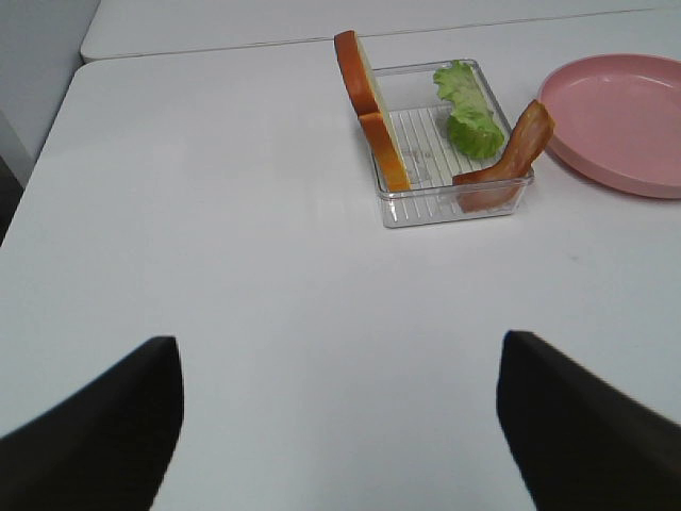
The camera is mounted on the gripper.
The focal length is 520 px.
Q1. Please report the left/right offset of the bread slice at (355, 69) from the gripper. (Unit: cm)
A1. 1.9 centimeters to the right.

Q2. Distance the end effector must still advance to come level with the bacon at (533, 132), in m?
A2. 0.338 meters.

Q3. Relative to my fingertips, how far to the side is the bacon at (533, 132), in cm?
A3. 16.8 centimeters to the right.

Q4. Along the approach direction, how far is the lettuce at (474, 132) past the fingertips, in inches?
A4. 15.3 inches.

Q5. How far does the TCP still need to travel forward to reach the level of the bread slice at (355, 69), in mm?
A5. 346 millimeters.

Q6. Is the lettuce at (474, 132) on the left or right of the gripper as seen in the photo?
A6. Right.

